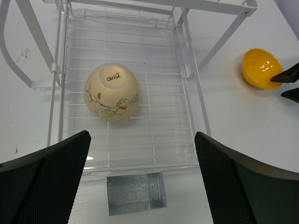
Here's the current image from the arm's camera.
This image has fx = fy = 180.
Which is more near to the fingers, the grey cutlery cup at (136, 192) or the tan bowl at (112, 91)? Answer in a sentence. Of the grey cutlery cup at (136, 192) and the tan bowl at (112, 91), the fingers are closer to the tan bowl.
